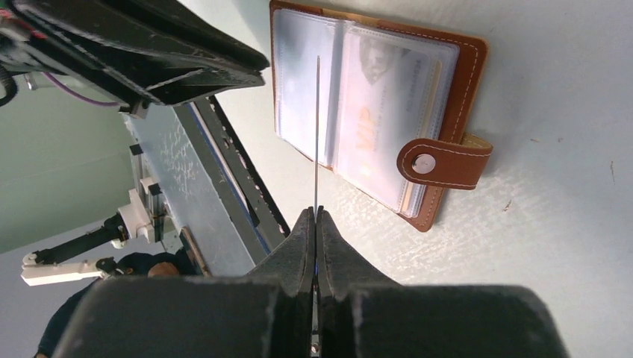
Operator: What distance separates the card near (370, 142) from the camera in millimeters? Number only.
Robot: 184
Operator: Along the viewing direction, how far away is the surface at (71, 137) in millimeters? Number only.
Robot: 1348
Operator: Depth estimate for the surface at (510, 109), please. (in millimeters) Number only.
Robot: 132
